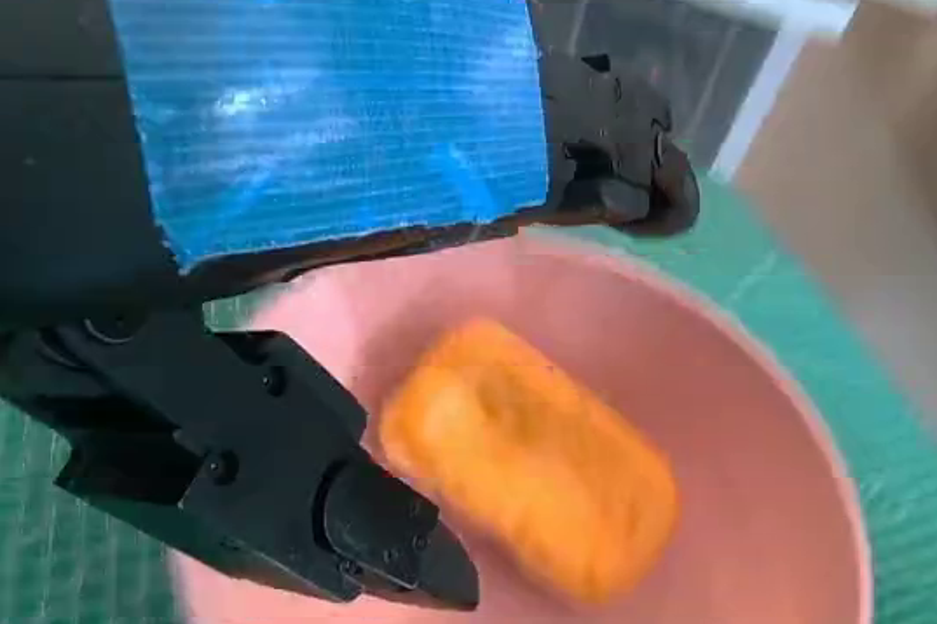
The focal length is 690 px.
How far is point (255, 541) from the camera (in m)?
0.08
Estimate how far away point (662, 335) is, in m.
0.28
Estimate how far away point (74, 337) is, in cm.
6.4
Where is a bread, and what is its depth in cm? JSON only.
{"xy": [527, 459], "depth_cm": 24.9}
